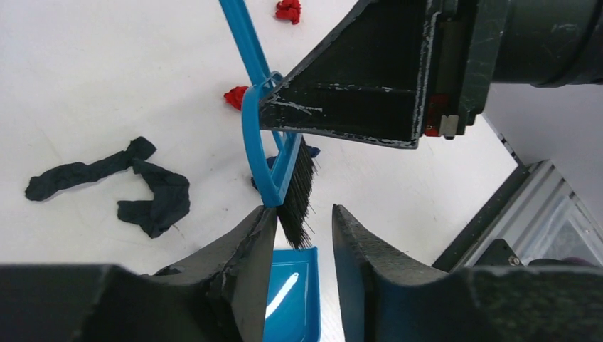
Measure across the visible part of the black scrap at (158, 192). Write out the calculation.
Physical span ~ 6.3 cm
Edges: (144, 231), (167, 170)
Span in pixels = sqrt((167 - 144)**2 + (231 - 170)**2) = 65 px
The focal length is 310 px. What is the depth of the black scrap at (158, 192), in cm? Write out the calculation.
Depth = focal length * physical span / span in pixels = 310 * 6.3 / 65 = 30.0 cm
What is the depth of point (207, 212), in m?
0.332
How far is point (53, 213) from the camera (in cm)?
28.4
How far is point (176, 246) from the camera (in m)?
0.313
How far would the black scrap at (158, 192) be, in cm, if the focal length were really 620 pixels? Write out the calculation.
Depth = focal length * physical span / span in pixels = 620 * 6.3 / 65 = 60.1 cm
